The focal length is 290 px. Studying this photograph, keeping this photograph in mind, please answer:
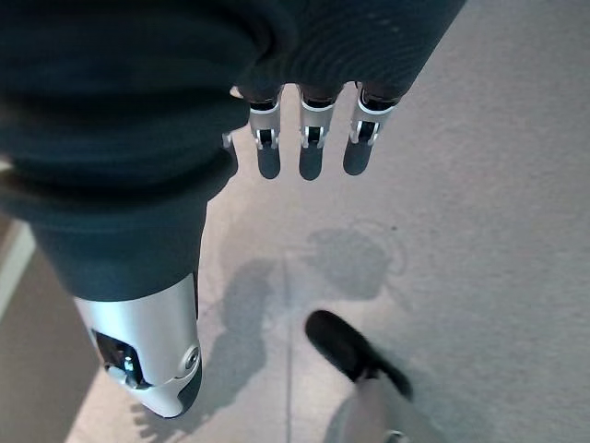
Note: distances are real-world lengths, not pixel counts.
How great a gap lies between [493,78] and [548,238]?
30.8 centimetres

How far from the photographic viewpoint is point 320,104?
0.158 metres

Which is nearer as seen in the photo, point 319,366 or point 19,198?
point 19,198

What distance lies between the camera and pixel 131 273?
0.269 ft

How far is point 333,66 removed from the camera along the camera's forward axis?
0.287 feet

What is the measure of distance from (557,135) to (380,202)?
316 mm

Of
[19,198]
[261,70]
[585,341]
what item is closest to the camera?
[19,198]

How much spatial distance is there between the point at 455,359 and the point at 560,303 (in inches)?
7.21

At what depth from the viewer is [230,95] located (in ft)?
0.240

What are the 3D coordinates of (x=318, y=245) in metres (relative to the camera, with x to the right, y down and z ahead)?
(0.073, 0.019, 0.561)

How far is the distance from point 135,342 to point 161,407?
4.9 centimetres

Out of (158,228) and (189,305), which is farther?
(189,305)

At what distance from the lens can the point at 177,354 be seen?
11.3cm

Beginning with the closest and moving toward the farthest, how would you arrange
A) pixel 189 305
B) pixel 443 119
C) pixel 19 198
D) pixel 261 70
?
pixel 19 198
pixel 261 70
pixel 189 305
pixel 443 119

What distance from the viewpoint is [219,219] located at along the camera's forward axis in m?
0.617

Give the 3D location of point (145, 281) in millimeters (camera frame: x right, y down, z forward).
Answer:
(-40, 13, 86)

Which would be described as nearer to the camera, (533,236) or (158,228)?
(158,228)

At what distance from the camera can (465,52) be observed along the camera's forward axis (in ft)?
1.859

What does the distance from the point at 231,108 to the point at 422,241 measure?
1.714ft

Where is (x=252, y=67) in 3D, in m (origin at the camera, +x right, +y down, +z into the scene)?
(-0.007, -0.044, 0.077)

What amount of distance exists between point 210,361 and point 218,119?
1.898ft

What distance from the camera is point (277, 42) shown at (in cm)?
7.1

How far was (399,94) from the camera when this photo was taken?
0.119 metres
